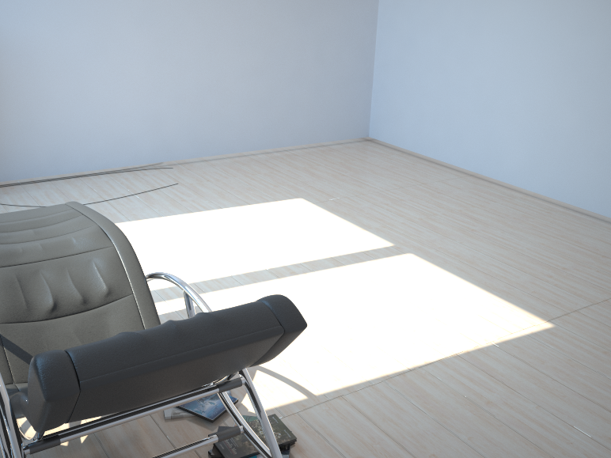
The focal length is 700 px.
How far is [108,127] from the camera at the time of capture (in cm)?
635

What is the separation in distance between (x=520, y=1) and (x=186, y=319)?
17.1ft

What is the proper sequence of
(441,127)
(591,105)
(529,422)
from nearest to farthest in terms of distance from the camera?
(529,422)
(591,105)
(441,127)

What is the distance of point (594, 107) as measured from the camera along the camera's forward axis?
5688mm

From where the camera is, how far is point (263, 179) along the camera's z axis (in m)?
6.48

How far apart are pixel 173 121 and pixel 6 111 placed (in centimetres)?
151

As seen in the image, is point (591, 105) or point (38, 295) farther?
point (591, 105)

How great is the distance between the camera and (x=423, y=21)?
7096 millimetres

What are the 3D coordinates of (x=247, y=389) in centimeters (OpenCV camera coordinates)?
(-20, 56, 243)

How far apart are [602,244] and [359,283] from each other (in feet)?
6.82

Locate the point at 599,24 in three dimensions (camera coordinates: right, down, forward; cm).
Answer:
(231, -161, 553)

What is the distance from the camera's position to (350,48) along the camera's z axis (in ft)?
24.9

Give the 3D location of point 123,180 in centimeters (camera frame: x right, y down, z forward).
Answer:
(-164, -43, 628)

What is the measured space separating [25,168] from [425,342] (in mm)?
3974

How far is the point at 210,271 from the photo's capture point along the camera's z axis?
4.51 meters

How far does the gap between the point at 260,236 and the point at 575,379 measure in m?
2.44

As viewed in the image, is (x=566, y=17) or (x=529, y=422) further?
(x=566, y=17)

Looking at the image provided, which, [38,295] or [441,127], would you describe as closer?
[38,295]

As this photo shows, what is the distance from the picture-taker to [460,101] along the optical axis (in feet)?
22.5

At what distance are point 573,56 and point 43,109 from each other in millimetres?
4466

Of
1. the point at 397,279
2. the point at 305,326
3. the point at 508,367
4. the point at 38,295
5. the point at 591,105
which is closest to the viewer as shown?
the point at 305,326

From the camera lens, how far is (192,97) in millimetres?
6719

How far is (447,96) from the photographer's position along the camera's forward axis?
6998mm
